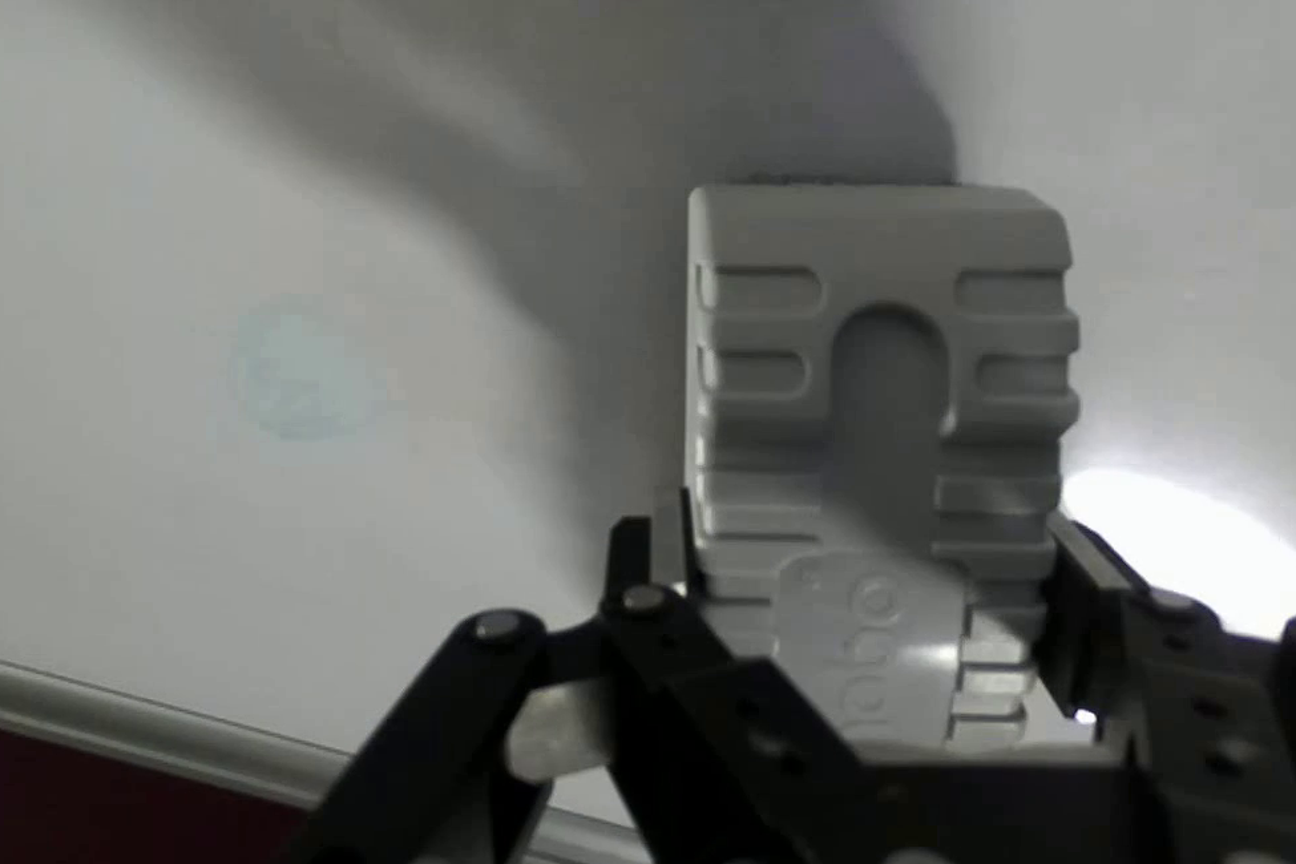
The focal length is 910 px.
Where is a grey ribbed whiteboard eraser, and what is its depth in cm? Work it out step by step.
Location: (881, 327)
Opposite edges: (686, 463), (1058, 469)
Span in the image = sqrt((1058 - 686)^2 + (469 - 463)^2) = 372 px
Actual span ≈ 5.8 cm
Depth = focal length * actual span / span in the image = 910 * 5.8 / 372 = 14.2 cm
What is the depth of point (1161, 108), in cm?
18.0
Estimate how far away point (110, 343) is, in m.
0.229
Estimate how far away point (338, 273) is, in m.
0.214
